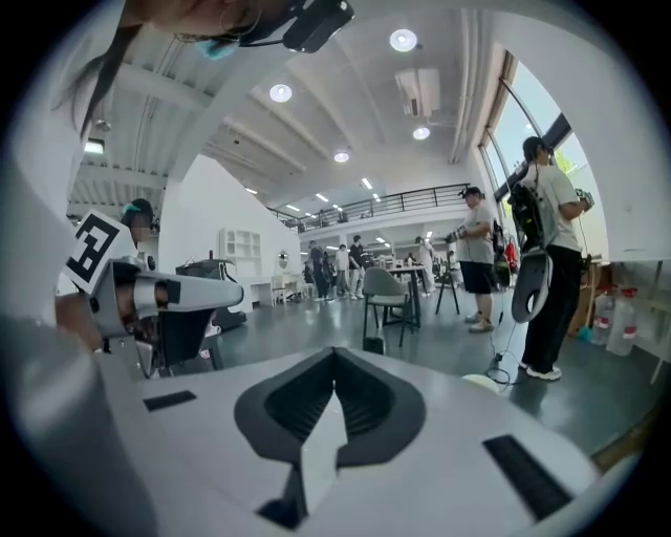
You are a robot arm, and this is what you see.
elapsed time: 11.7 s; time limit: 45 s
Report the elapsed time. The elapsed time is 11.7 s.
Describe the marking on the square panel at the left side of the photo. It has a blocky black-and-white pattern, like a fiducial marker.
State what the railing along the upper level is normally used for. Preventing people from falling
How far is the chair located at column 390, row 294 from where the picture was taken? approx. 1.4 m
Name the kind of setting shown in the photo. A large, bright indoor workspace
